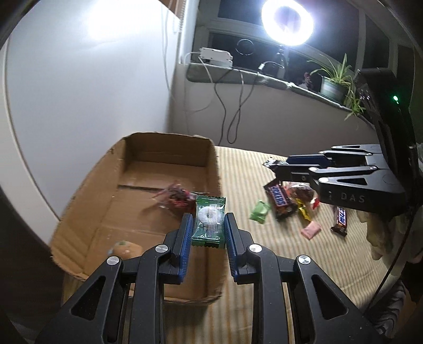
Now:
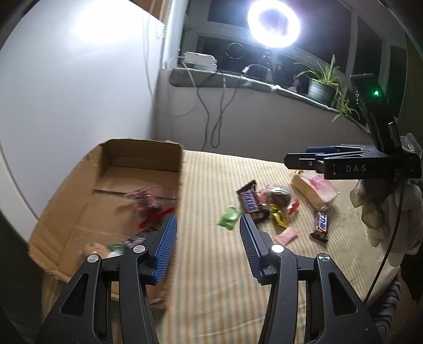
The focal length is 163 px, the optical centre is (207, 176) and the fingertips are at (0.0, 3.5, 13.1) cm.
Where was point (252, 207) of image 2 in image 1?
[281, 201]
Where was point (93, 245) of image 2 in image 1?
[123, 244]
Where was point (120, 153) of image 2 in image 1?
[144, 147]
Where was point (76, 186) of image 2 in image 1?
[101, 181]
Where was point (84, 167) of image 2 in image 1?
[107, 161]
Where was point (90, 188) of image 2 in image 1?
[115, 183]
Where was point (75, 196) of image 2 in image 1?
[99, 192]
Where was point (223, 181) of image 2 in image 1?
[250, 176]
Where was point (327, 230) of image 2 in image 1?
[346, 224]
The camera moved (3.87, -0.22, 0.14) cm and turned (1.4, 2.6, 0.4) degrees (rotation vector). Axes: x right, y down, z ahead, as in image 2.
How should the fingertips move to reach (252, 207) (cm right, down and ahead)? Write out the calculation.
In image 1: (281, 201)
Lens distortion: too large to triangulate
Depth by eye ≈ 25.1 cm
Right of the camera ≈ 7.1 cm
Down from the camera ≈ 5.0 cm
From the fingertips = (right, down, depth) - fingertips = (7.1, 5.0, 25.1) - (0.0, 3.5, 13.1) = (7.1, 1.5, 12.0) cm
Between the fingers? no
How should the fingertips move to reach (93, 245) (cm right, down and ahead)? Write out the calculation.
In image 1: (123, 244)
Lens distortion: too large to triangulate
Depth by eye ≈ 15.6 cm
Right of the camera ≈ -14.6 cm
Down from the camera ≈ 8.9 cm
From the fingertips = (right, down, depth) - fingertips = (-14.6, 8.9, 15.6) - (0.0, 3.5, 13.1) = (-14.6, 5.4, 2.5) cm
Between the fingers? no
